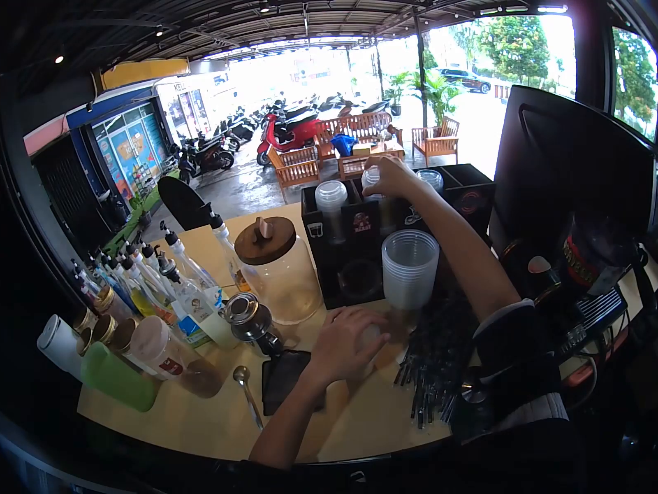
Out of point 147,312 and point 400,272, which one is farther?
point 147,312

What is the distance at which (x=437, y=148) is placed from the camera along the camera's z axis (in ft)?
12.526

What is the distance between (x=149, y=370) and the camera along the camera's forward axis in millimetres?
431

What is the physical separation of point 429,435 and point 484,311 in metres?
0.264

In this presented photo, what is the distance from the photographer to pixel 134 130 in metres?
5.538

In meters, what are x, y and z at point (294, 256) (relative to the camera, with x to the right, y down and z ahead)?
(-0.094, 0.025, 0.680)

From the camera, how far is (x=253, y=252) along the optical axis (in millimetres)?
445

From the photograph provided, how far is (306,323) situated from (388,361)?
0.207 meters

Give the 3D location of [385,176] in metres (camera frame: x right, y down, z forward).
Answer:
(0.092, -0.116, 0.394)

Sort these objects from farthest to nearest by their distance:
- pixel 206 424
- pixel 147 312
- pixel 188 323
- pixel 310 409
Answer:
pixel 147 312
pixel 188 323
pixel 206 424
pixel 310 409

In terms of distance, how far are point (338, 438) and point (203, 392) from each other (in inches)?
11.76

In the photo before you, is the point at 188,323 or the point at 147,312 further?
the point at 147,312

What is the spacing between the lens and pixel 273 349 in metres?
0.498

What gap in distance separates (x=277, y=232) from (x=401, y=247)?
230mm

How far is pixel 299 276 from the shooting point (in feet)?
2.136

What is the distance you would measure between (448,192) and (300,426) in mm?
485

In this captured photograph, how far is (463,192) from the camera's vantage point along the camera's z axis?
1.473 feet

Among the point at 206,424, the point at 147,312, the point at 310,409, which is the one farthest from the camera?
the point at 147,312

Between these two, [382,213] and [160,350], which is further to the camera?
[382,213]

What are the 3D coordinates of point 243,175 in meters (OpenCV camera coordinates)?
(-1.853, -1.543, 5.121)

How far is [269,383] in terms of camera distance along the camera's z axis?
0.449 meters

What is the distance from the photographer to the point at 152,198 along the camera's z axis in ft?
15.521

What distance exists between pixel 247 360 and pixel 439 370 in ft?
1.322
